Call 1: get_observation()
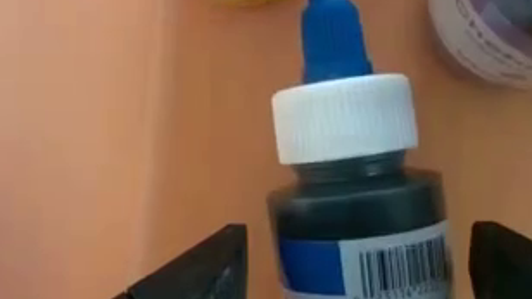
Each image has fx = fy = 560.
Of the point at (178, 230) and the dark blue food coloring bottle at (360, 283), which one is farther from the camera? The point at (178, 230).
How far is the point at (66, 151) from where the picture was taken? About 5.5 inches.
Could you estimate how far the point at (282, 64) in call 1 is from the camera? About 5.0 inches.
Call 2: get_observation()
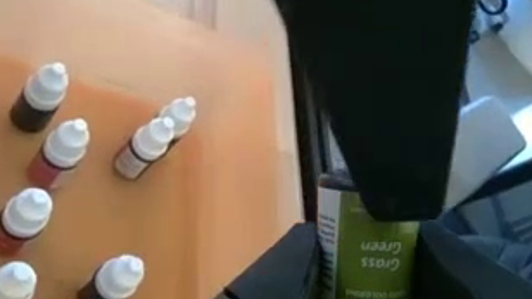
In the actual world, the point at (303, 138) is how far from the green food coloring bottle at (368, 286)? About 13.0 inches.
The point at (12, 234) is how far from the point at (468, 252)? About 8.1 inches.
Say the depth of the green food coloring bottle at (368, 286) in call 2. About 3.6 inches.
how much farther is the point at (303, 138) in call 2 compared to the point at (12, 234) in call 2 About 7.1 inches.
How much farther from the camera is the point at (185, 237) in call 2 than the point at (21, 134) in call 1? 6.9 inches.
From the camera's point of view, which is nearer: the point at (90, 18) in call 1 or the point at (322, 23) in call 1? The point at (322, 23) in call 1.
